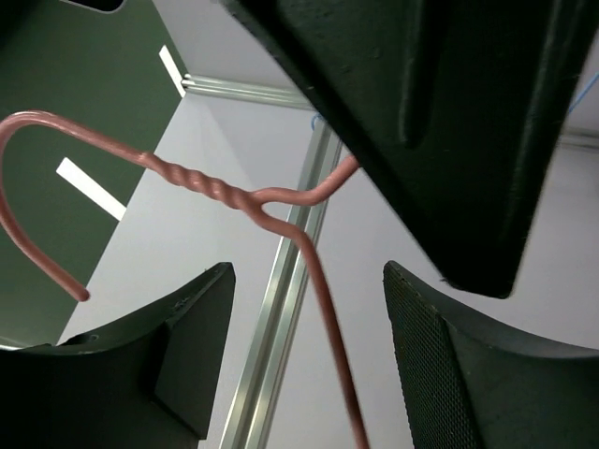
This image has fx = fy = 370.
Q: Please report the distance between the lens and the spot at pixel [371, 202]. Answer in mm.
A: Approximately 711 mm.
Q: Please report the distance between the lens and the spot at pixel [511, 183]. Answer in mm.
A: Approximately 63 mm.
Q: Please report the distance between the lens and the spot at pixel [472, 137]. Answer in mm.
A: Approximately 63 mm.
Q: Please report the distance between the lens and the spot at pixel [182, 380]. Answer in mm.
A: Approximately 92 mm.
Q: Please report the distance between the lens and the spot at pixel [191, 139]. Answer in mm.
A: Approximately 821 mm.
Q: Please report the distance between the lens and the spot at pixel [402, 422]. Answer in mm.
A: Approximately 551 mm.
